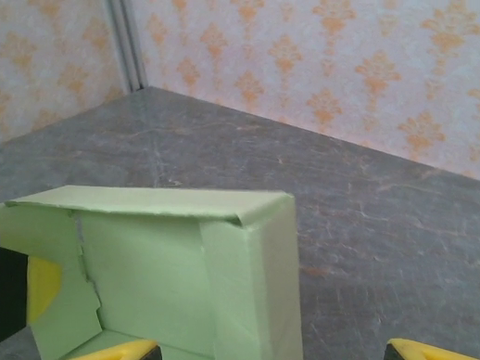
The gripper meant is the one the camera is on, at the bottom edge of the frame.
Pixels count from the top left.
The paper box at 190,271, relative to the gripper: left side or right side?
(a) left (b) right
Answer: (a) left
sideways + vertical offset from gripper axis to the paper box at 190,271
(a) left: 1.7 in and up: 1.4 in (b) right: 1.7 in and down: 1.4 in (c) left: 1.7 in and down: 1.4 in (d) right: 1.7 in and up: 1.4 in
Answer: (c) left: 1.7 in and down: 1.4 in
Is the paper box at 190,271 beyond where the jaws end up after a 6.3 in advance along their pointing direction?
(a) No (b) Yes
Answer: (a) No
